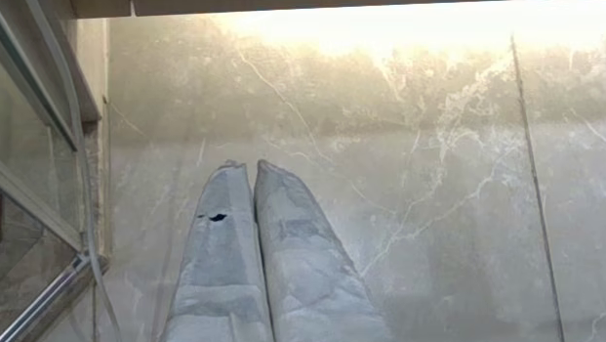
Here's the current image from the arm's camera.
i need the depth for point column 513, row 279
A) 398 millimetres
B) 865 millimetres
B) 865 millimetres
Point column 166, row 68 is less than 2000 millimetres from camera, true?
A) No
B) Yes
B) Yes
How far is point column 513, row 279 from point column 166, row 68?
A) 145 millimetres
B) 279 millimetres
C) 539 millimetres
C) 539 millimetres
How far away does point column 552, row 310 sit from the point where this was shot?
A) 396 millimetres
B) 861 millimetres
B) 861 millimetres
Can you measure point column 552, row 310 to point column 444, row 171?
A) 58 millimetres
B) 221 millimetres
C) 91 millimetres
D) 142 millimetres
B) 221 millimetres
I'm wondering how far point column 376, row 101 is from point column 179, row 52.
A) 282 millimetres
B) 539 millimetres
A) 282 millimetres
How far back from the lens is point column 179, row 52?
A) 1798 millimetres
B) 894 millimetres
B) 894 millimetres
